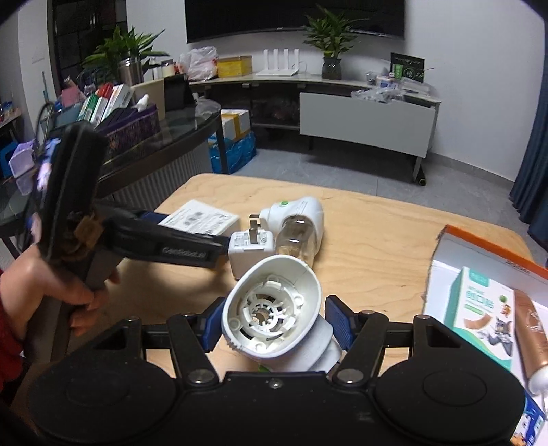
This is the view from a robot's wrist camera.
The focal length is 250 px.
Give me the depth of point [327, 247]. Around 27.2 cm
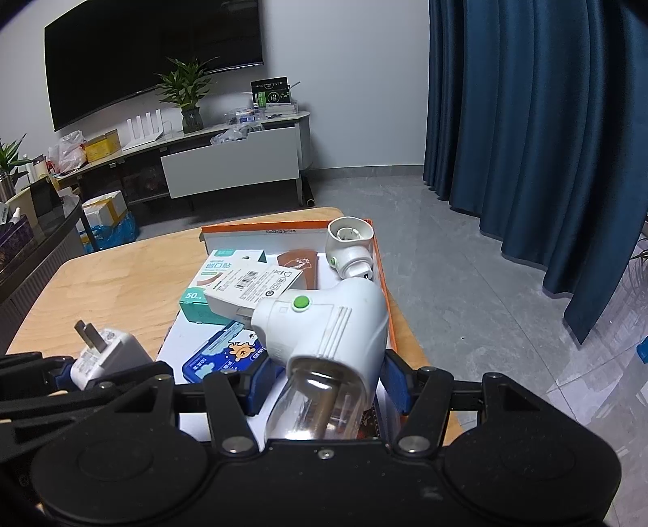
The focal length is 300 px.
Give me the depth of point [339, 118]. Around 147.9 cm
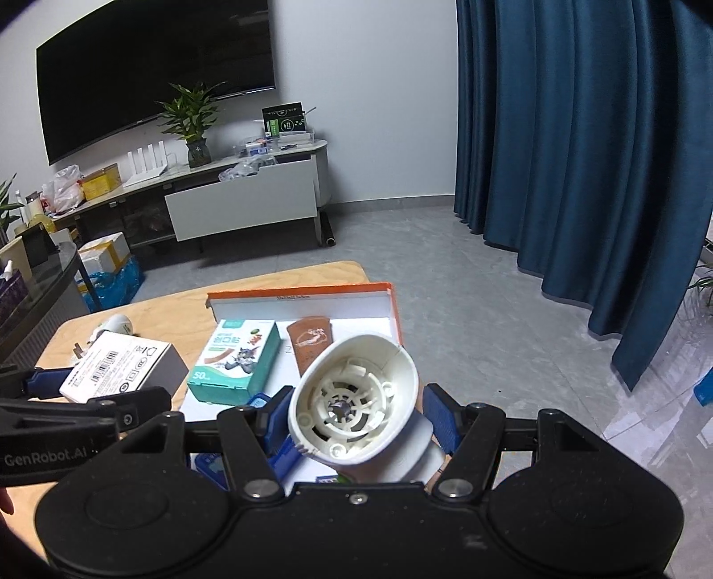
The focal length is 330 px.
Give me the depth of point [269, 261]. Around 135.6 cm
